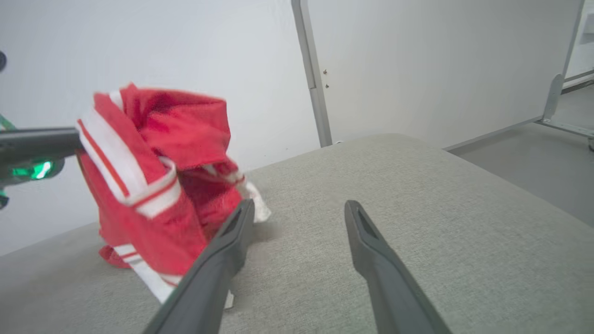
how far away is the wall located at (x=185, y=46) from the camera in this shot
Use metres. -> 0.512
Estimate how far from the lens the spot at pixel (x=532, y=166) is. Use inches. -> 31.1
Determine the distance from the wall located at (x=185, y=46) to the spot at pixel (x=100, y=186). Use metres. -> 0.482
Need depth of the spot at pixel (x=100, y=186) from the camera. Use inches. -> 6.5
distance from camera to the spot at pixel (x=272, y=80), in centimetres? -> 59.4
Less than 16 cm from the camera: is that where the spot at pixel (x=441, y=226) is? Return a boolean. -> false
